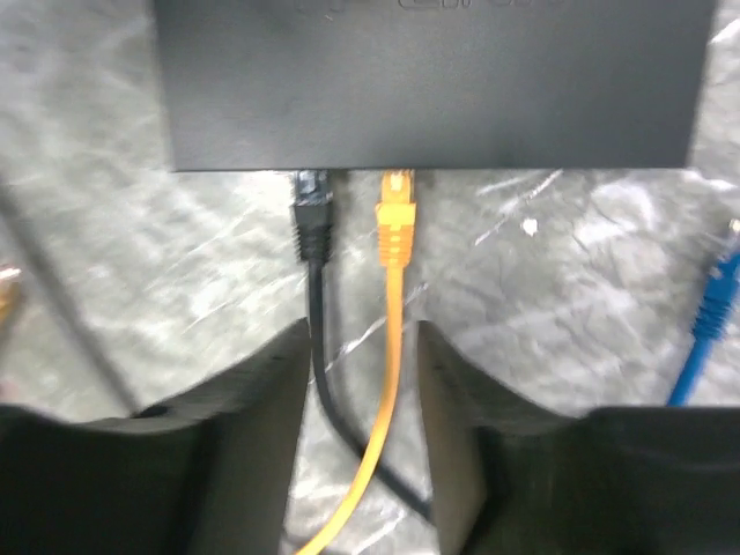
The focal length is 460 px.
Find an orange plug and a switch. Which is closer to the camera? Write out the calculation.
Orange plug: at (397, 220), depth ≈ 15.2 cm
Switch: at (434, 81), depth ≈ 13.1 cm
Compare the depths: 13.1 < 15.2
Answer: switch
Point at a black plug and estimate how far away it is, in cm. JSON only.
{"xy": [312, 220], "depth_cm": 15.6}
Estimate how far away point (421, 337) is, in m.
0.125
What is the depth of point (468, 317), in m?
0.179
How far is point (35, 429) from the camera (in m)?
0.035
